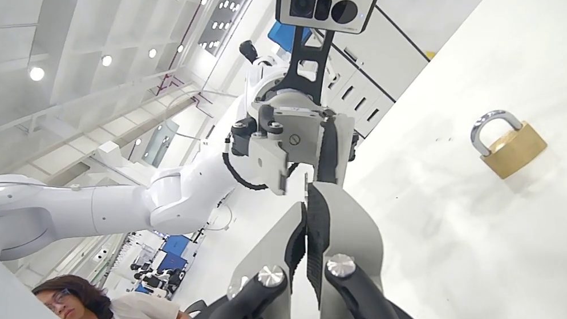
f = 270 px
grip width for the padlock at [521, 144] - 5.5cm
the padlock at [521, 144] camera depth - 22.0cm
